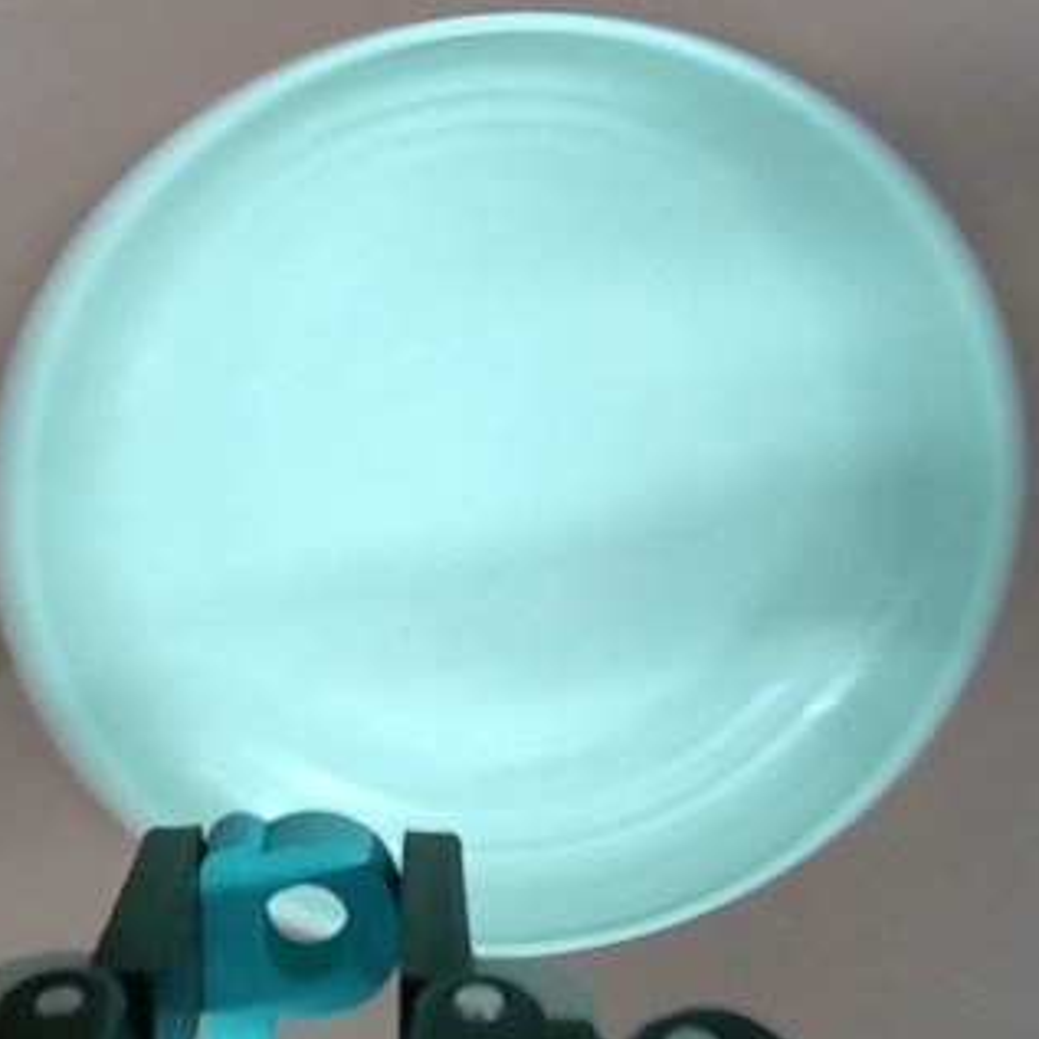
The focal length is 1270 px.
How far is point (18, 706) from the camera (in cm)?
28.5
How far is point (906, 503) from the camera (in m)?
0.26
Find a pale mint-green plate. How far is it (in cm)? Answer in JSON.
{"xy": [503, 460], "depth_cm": 26.7}
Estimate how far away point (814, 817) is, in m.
0.27
